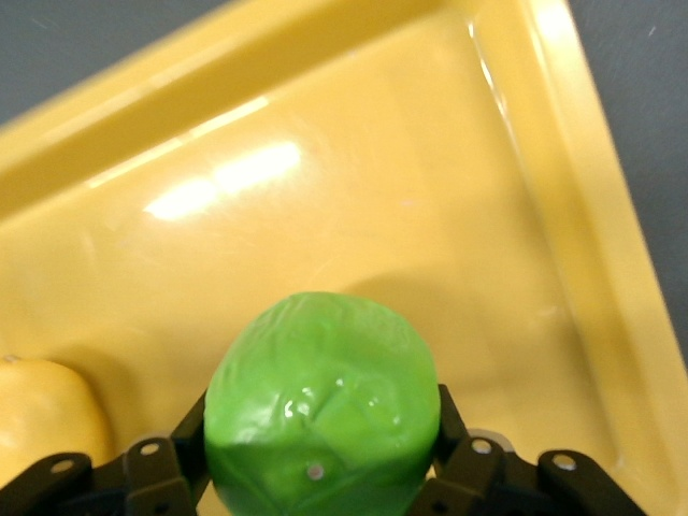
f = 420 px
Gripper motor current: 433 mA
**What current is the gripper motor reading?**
The gripper motor current is 433 mA.

**I'd like to know which is nearer the camera: the spot located at [38, 413] or the spot located at [323, 392].**
spot located at [323, 392]

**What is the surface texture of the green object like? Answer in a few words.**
Shiny, with leaf-like wrinkles

**How far does the camera sit from the tray floor located at [355, 215], in millimetres?**
188

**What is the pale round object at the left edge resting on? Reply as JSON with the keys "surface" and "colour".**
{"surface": "tray", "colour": "yellow"}

**Point [261, 284] — depth, in millimetres?**
200

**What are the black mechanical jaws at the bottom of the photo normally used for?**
They are used for gripping and picking up objects.

